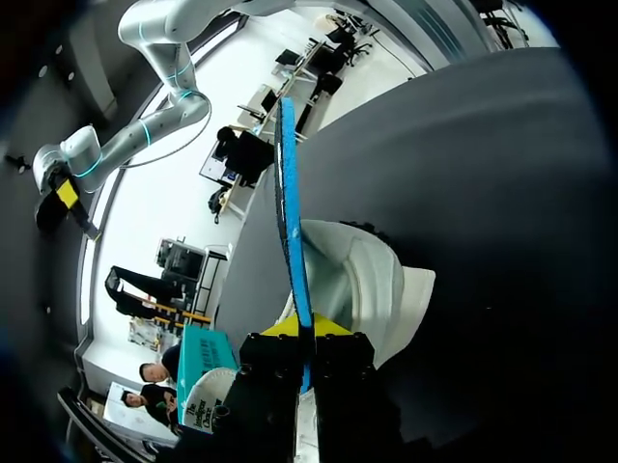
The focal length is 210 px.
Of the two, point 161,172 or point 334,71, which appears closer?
point 161,172

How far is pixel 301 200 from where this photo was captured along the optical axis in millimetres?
430

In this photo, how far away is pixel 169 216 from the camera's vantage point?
241.5 cm

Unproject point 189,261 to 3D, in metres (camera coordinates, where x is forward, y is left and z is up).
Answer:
(2.226, 1.463, -0.317)

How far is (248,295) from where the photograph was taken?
496 millimetres

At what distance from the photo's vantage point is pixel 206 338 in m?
0.490

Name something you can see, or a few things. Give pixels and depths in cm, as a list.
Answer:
- thin black-and-blue foam insole [291,212]: 8.7 cm

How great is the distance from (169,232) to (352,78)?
11.865 feet

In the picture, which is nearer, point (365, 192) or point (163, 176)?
point (365, 192)

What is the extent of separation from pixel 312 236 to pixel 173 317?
280.0 cm

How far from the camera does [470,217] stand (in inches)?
5.25

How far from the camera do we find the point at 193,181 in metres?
2.565

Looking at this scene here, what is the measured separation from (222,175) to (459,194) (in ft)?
10.008

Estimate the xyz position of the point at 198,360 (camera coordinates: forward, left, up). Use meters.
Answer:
(0.367, 0.258, -0.294)

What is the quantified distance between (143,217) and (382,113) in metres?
3.119

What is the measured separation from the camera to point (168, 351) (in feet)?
3.836

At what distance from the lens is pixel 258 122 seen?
2796 mm

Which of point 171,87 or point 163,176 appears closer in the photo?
point 171,87
